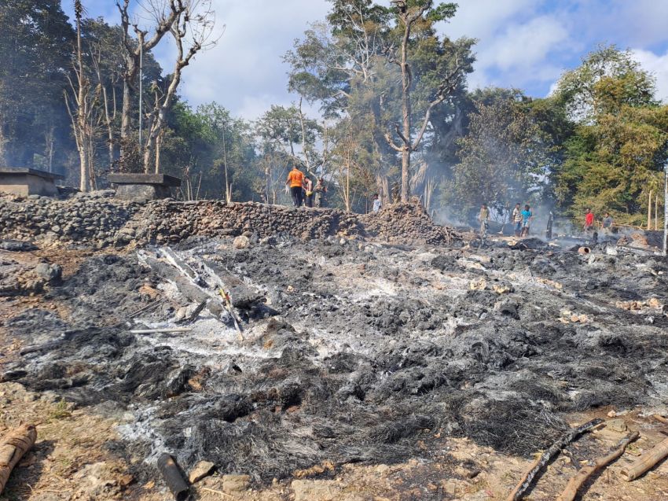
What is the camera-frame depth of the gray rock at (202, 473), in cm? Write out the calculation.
Edges: (188, 480), (213, 462)
Real span across the view ≈ 22.4 cm
Apparent span = sqrt((213 - 188)^2 + (480 - 462)^2) = 31 px
Focal length ≈ 410 px
Distance from the camera = focal length * real span / apparent span = 410 * 22.4 / 31 = 296.3 cm
